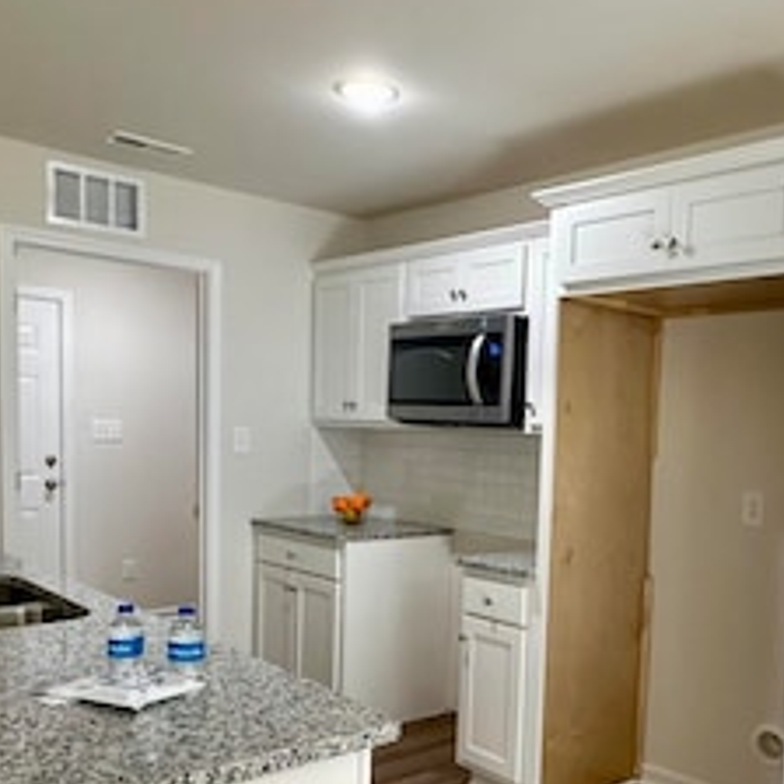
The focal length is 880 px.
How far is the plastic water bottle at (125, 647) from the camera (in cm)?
152.8
